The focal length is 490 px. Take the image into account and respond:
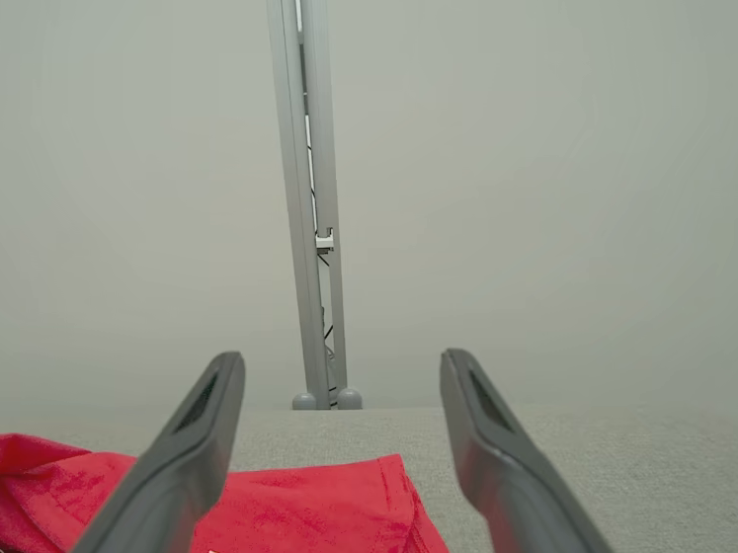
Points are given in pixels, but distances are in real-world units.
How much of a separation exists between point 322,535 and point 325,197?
49.4 cm

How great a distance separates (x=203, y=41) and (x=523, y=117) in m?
0.423

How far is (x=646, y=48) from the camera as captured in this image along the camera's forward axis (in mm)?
640

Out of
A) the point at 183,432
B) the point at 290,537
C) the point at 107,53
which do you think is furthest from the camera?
the point at 107,53

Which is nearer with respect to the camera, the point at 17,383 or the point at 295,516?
the point at 295,516

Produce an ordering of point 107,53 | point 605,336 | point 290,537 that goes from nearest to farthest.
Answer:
point 290,537
point 107,53
point 605,336

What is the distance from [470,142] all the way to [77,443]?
57.4 cm

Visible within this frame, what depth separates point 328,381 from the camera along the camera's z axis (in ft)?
2.482

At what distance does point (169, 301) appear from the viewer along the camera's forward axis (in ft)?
2.335

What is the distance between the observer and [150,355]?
0.730 metres

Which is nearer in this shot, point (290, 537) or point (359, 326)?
point (290, 537)

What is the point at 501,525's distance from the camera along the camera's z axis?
0.072 m

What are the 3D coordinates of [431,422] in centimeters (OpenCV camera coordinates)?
(5.7, 13.3, 43.9)

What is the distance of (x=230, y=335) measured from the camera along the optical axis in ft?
2.379

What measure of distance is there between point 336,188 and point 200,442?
62.9 centimetres

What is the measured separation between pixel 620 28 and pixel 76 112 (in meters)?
0.706

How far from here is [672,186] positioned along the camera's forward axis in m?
0.676

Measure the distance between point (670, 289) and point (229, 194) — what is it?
631 millimetres

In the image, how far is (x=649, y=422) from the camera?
1.422 feet

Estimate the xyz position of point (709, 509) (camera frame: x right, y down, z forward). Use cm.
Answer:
(22.4, 15.3, 31.6)

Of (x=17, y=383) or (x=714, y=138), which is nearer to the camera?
(x=714, y=138)

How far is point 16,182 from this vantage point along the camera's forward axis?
26.33 inches

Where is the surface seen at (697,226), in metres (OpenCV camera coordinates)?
(0.441, -0.066, 0.686)
